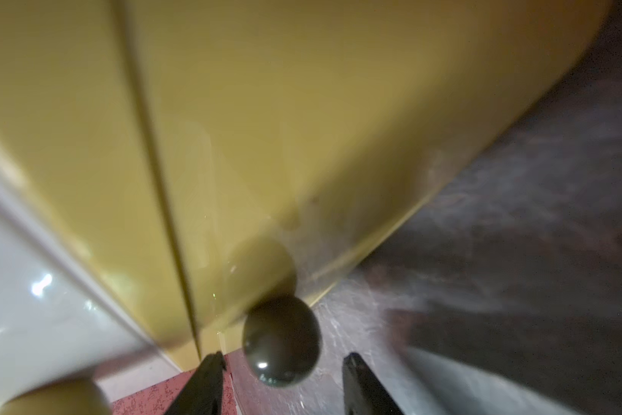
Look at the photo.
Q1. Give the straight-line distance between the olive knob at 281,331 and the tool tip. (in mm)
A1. Roughly 22 millimetres

